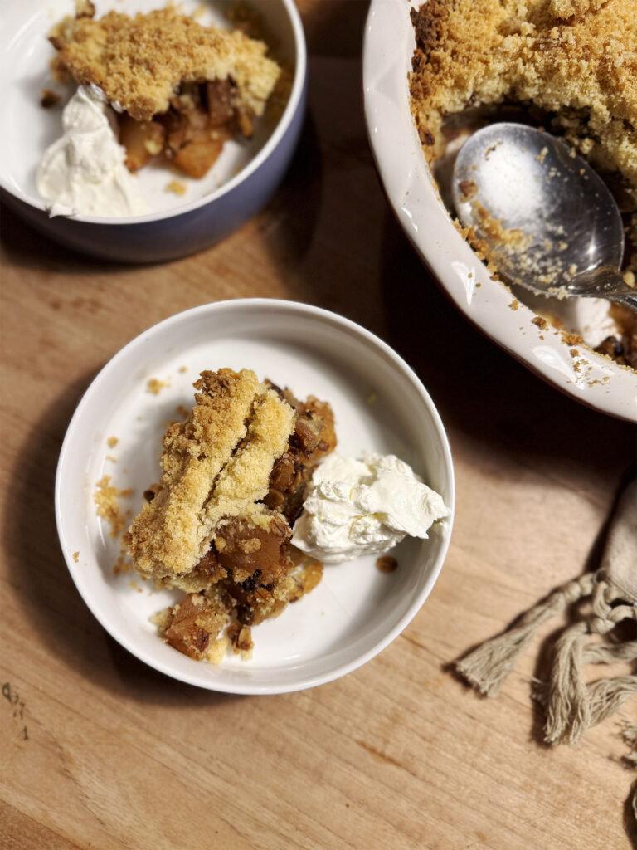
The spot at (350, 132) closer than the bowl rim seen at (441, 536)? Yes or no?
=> No.
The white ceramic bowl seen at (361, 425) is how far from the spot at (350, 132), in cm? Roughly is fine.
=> 13 cm.
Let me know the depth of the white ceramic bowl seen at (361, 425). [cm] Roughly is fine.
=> 40 cm.
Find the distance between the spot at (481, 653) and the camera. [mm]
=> 389 mm.
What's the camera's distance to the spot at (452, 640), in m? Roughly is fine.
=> 0.40 m.
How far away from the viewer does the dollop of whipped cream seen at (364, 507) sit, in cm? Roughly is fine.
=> 36 cm.
